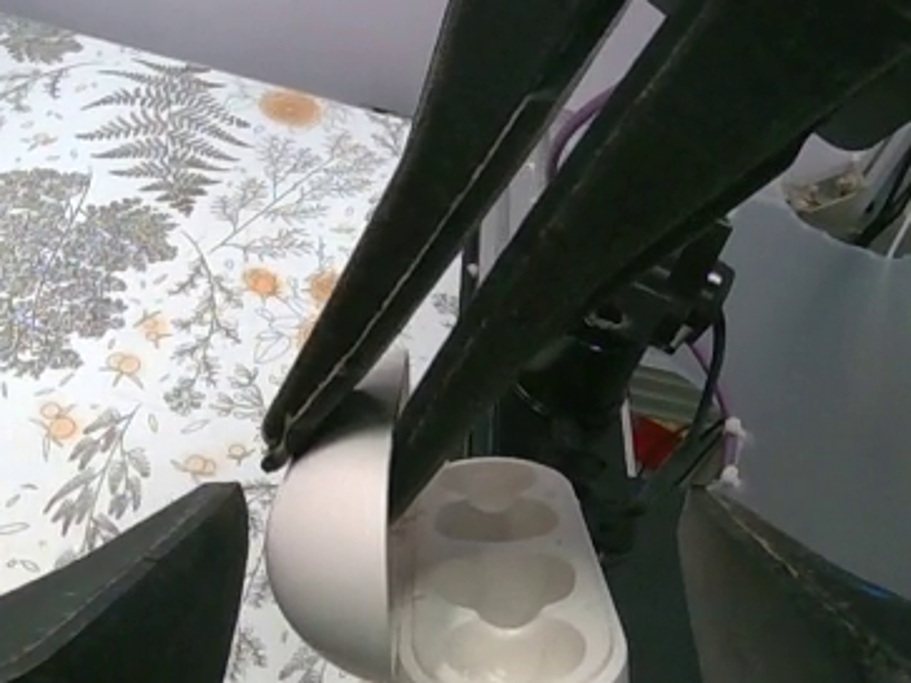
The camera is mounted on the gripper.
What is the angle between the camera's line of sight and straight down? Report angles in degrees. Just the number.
48
